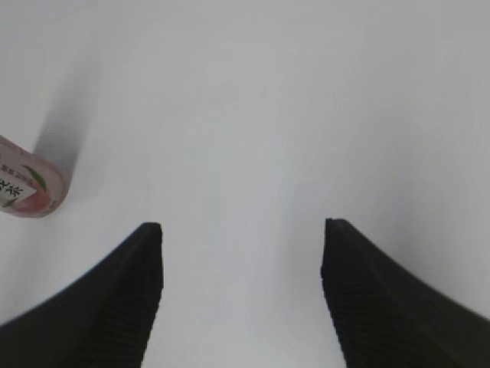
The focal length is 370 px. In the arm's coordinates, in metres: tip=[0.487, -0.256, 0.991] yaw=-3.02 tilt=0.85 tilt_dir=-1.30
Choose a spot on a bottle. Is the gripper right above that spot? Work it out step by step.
Bottle: pixel (34, 185)
Where the gripper would land: (282, 300)
Offset right in the picture ≈ -0.219 m
Offset up in the picture ≈ 0.103 m
Picture right, in the arm's axes = (cos(yaw), sin(yaw)) = (cos(-3.02), sin(-3.02)) = (-0.993, -0.121)
Picture up, in the arm's axes = (-sin(yaw), cos(yaw)) = (0.121, -0.993)
Move = offset right · picture right + offset up · picture up = -0.219 · (-0.993, -0.121) + 0.103 · (0.121, -0.993) = (0.230, -0.076) m
New position = tip + move = (0.487, -0.256) + (0.230, -0.076) = (0.717, -0.332) m
Distance to move = √(0.230² + (-0.076)²) = 0.242 m
Lined up (within 0.02 m)? 0.242 ≥ 0.02, so no
